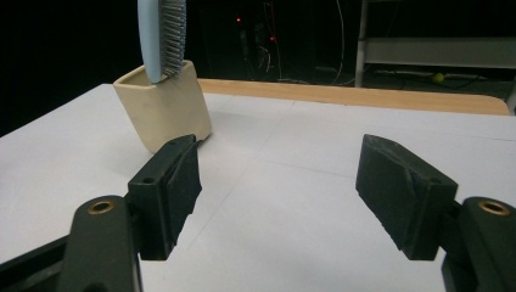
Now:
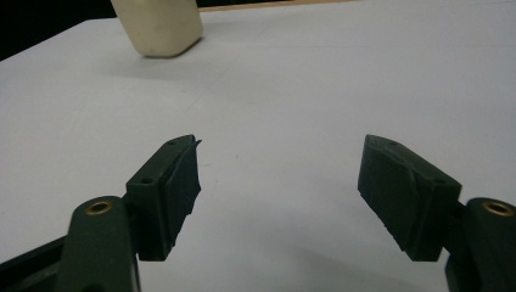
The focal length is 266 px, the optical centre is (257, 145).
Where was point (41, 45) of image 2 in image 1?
[56, 113]
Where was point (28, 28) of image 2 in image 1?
[47, 74]
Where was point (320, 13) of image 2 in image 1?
[327, 119]
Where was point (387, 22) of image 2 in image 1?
hidden
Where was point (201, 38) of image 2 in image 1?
[210, 134]
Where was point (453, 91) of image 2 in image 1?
hidden
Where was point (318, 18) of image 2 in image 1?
[325, 126]
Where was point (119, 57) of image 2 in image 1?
[129, 148]
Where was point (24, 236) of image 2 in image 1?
out of view
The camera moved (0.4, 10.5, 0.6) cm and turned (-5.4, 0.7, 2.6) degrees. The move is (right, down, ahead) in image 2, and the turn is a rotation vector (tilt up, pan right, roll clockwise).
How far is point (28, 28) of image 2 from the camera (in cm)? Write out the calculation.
In image 1: (47, 74)
Lens distortion: small
Without the rotation = (47, 74) rotated by (5.4, -0.7, -2.6) degrees = (32, 56)
Parallax in y = 56 - 28 = 28 px
Pixels from centre = 56 - 145 = -89 px
Depth = (focal length × move down - pixels from centre × move ahead) / parallax = (266 × 10.5 - (-89) × 0.6) / 28 = (2793 - (-53.4)) / 28 = 2846.4 / 28 = 101.7 cm
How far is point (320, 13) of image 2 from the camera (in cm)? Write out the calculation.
In image 1: (327, 119)
Lens distortion: small
Without the rotation = (327, 119) rotated by (5.4, -0.7, -2.6) degrees = (323, 90)
Parallax in y = 90 - 13 = 77 px
Pixels from centre = 90 - 145 = -55 px
Depth = (focal length × move down - pixels from centre × move ahead) / parallax = (266 × 10.5 - (-55) × 0.6) / 77 = (2793 - (-33)) / 77 = 2826 / 77 = 36.7 cm
